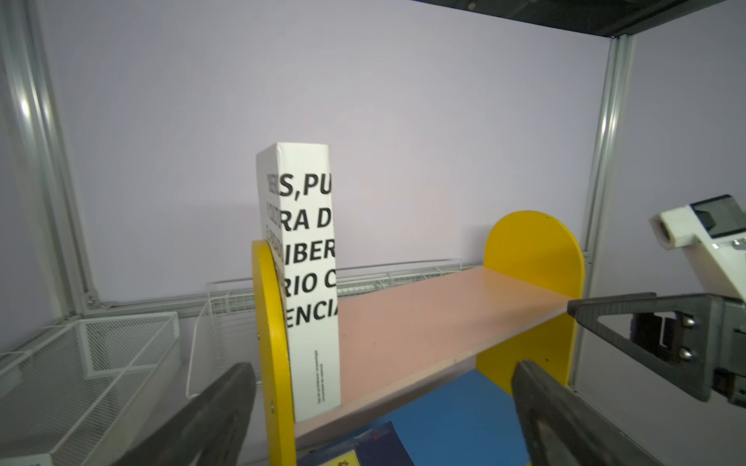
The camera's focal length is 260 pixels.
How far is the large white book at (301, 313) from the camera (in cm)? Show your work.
Physical size ≈ 21.6 cm
Opposite edges: (292, 143), (308, 418)
Size in the image = √((308 - 292)² + (418 - 143)²) = 275 px
Depth = focal length · physical size / size in the image = 260 · 21.6 / 275 = 20.4 cm
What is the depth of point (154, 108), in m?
0.450
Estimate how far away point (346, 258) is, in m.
0.595
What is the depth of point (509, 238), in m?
0.566
